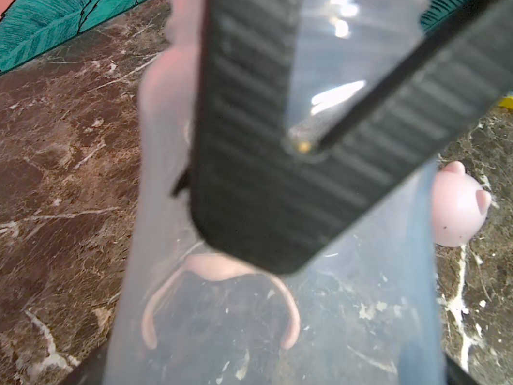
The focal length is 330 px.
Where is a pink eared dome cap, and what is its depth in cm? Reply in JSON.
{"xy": [459, 208], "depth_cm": 30.4}
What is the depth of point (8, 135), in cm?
37.4
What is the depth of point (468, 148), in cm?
41.1
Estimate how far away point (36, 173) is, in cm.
34.6
